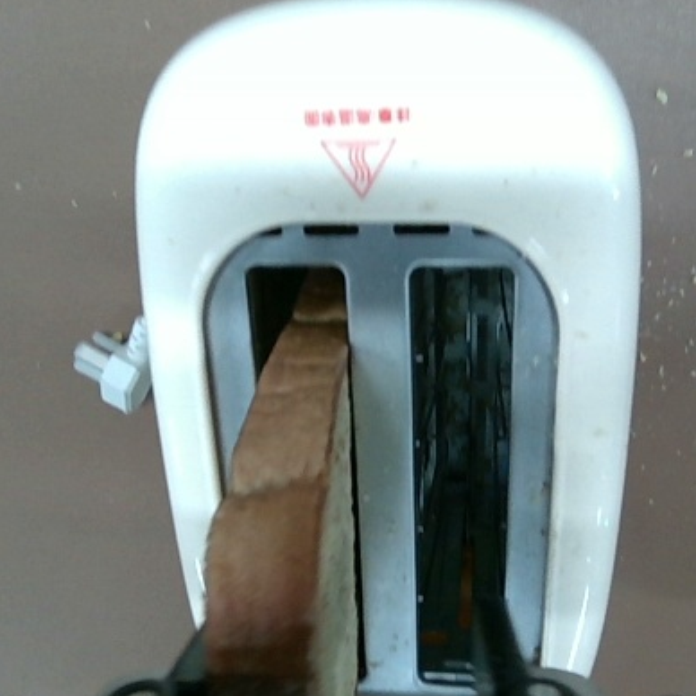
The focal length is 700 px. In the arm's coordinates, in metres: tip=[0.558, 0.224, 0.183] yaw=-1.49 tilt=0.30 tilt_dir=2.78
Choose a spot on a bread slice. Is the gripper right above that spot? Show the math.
Bread slice: pixel (287, 522)
Spot straight below the gripper: (360, 630)
Error right in the image: about -0.006 m
Error up in the image: about 0.047 m
Image right, in the arm's axes = (cos(yaw), sin(yaw)) = (cos(-1.49), sin(-1.49)) = (0.081, -0.997)
Image up, in the arm's axes = (-sin(yaw), cos(yaw)) = (0.997, 0.081)
Move = error right * image right + error up * image up = -0.006 * (0.081, -0.997) + 0.047 * (0.997, 0.081) = (0.046, 0.010) m
New position = tip + move = (0.558, 0.224) + (0.046, 0.010) = (0.604, 0.234) m
Distance to move = sqrt(0.046^2 + 0.010^2) = 0.047 m
Lined up (within 0.02 m)? 0.047 >= 0.02, so no
